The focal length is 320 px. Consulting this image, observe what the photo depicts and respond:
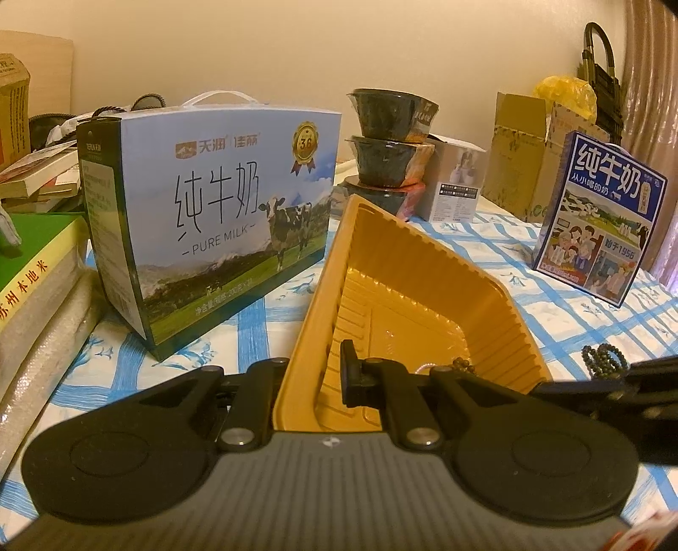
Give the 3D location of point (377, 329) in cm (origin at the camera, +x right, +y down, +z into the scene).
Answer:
(4.0, 5.2, 26.1)

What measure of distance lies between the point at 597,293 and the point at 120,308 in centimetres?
74.2

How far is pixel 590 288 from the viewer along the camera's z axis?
453 millimetres

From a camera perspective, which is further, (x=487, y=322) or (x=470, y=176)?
(x=470, y=176)

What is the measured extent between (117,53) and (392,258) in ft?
3.949

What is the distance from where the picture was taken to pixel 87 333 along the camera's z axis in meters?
0.237

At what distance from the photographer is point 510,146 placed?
33.93 inches

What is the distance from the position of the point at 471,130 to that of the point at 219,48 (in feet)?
3.450

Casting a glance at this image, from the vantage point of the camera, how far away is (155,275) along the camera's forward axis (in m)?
0.211

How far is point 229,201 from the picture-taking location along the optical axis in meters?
0.252

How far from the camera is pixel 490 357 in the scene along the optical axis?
10.77 inches

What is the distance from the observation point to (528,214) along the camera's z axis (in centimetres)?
82.4

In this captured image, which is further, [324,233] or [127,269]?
[324,233]

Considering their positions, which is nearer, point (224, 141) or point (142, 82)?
point (224, 141)

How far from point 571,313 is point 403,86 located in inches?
39.91

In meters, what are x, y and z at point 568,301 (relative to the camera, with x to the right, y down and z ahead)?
(0.395, 0.056, 0.414)

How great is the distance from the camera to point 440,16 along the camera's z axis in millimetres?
900
